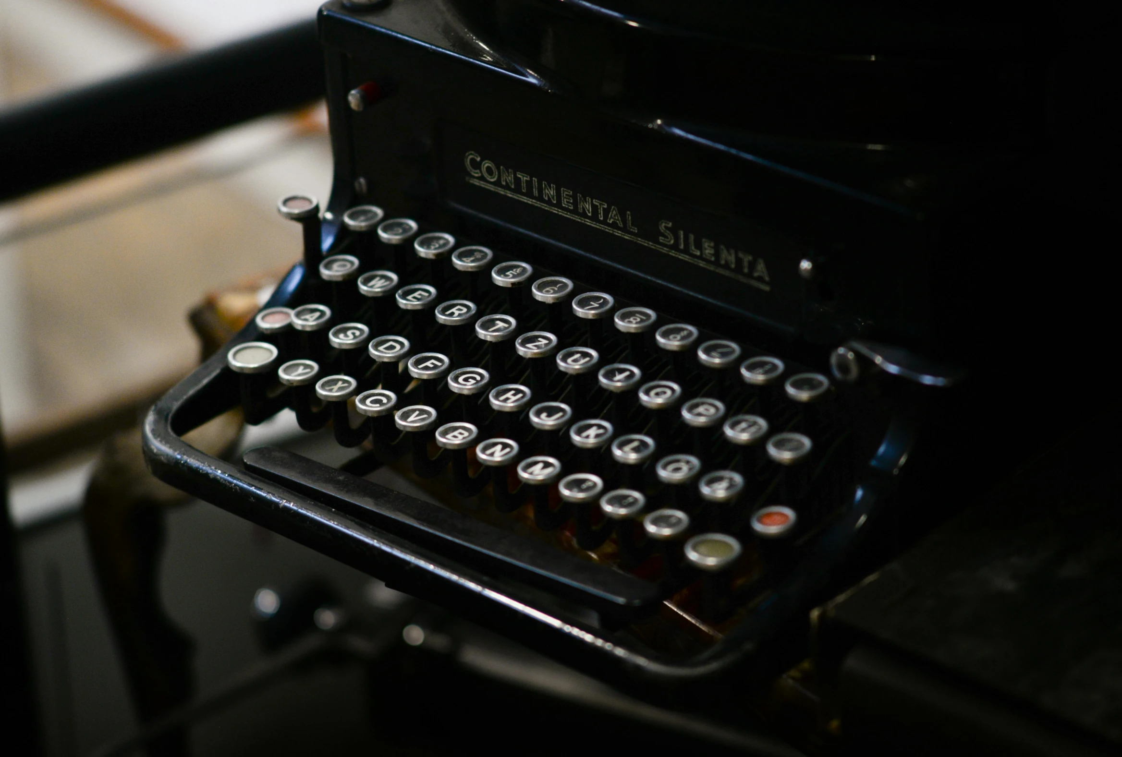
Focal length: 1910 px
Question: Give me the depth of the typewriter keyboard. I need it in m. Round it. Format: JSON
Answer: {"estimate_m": 0.68}

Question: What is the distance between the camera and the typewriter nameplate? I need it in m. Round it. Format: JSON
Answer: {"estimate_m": 0.70}

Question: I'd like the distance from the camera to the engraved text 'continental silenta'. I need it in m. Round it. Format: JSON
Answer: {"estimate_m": 0.71}

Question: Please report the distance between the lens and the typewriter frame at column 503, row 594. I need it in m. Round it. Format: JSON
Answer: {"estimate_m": 0.64}

